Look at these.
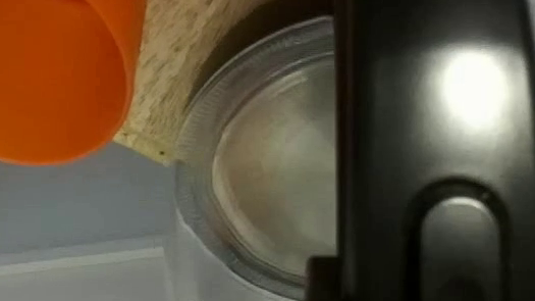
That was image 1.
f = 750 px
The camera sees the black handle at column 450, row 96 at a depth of 137 mm.
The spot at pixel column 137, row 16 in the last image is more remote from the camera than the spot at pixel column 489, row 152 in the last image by 107 mm.
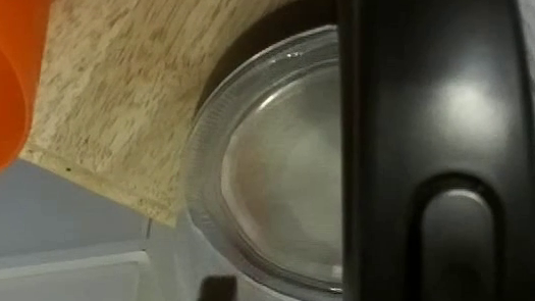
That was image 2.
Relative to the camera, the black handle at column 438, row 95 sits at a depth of 151 mm.
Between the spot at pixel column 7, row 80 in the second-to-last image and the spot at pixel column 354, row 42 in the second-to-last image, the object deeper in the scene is the spot at pixel column 7, row 80 in the second-to-last image.
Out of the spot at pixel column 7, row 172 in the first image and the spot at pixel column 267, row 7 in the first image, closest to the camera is the spot at pixel column 267, row 7 in the first image.
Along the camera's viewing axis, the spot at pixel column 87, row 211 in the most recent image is 543 mm out.
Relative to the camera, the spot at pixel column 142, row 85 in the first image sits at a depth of 327 mm.
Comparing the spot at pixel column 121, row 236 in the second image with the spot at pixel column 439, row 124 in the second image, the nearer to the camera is the spot at pixel column 439, row 124 in the second image.
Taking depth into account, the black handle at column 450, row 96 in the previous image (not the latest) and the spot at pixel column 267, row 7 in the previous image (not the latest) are 167 mm apart.
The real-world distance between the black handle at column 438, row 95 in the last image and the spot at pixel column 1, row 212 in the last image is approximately 476 mm.
